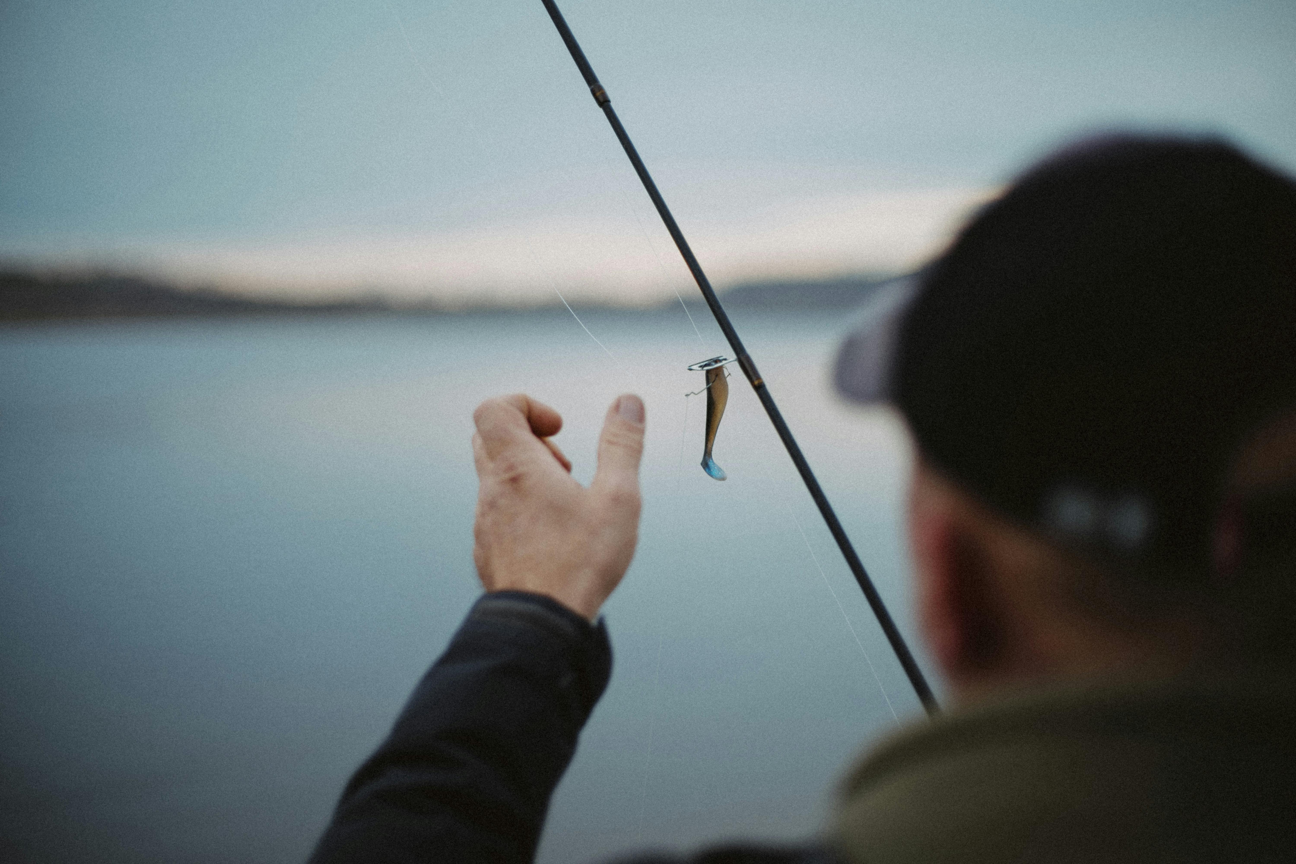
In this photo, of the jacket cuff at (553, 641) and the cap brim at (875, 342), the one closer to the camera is the cap brim.
